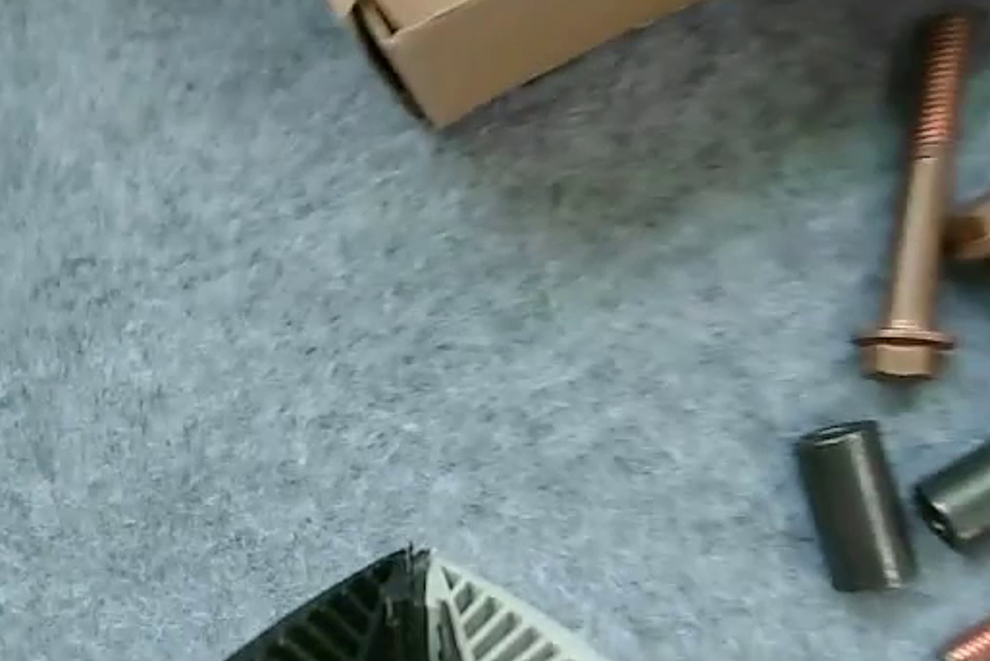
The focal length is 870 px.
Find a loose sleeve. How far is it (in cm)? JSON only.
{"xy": [858, 503], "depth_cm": 17.9}
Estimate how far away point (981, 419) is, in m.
0.188
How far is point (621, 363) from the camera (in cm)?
19.8
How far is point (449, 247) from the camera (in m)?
0.201
